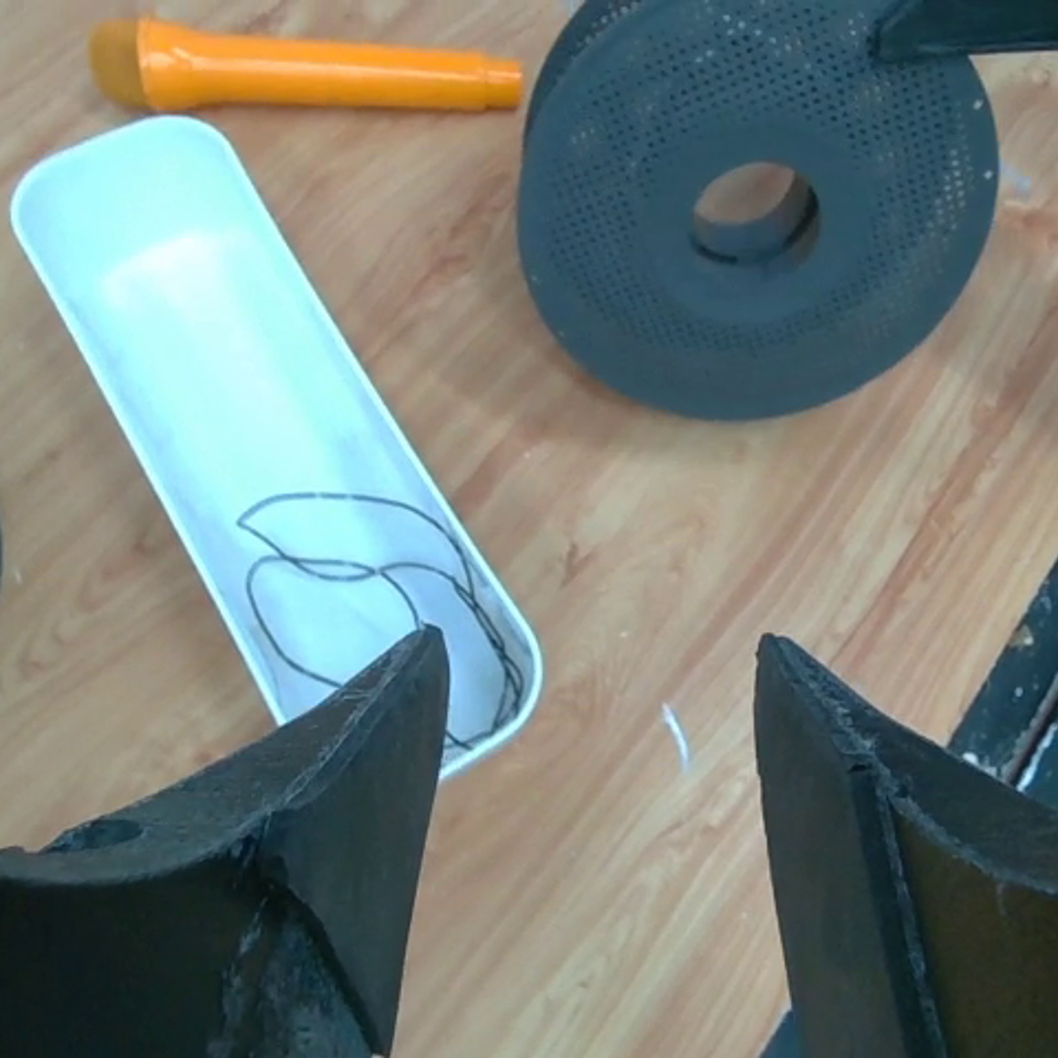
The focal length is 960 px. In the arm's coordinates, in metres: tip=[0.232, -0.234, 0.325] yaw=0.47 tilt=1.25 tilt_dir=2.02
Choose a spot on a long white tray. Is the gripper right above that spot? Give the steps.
Long white tray: at (333, 556)
Where the gripper would land: (565, 809)
Offset right in the image ≈ -0.116 m
Offset up in the image ≈ 0.117 m
Image right, in the arm's axes = (cos(yaw), sin(yaw)) = (cos(0.47), sin(0.47)) = (0.892, 0.453)
Image up, in the arm's axes = (-sin(yaw), cos(yaw)) = (-0.453, 0.892)
Move = offset right × image right + offset up × image up = -0.116 × (0.892, 0.453) + 0.117 × (-0.453, 0.892) = (-0.156, 0.052) m
Target = tip + move = (0.232, -0.234) + (-0.156, 0.052) = (0.076, -0.182) m
Length of the move = √((-0.156)² + 0.052²) = 0.164 m
Lined up (within 0.02 m)? 0.164 ≥ 0.02, so no
